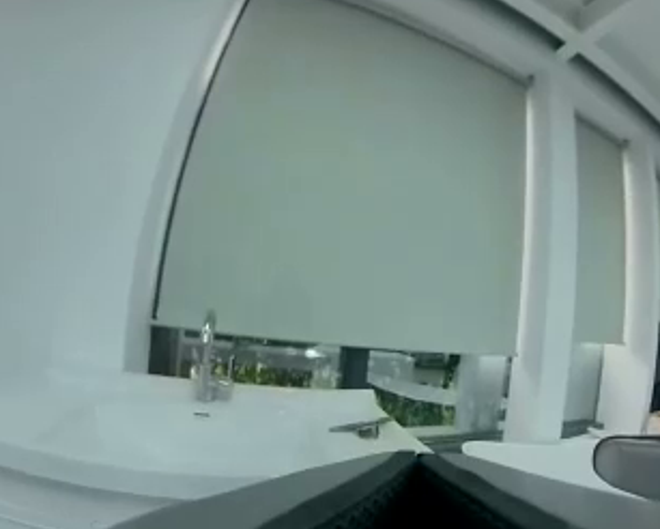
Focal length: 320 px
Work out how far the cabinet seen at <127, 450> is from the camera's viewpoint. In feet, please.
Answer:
2.3
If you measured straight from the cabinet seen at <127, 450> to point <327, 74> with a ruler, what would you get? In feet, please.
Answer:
4.7
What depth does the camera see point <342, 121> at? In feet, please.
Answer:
4.2
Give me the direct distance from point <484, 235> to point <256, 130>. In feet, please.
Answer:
3.4
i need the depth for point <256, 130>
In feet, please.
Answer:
4.0
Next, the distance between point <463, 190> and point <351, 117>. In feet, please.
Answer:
1.9
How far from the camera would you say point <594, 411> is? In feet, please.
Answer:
5.3
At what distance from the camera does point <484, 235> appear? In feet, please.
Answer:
4.4
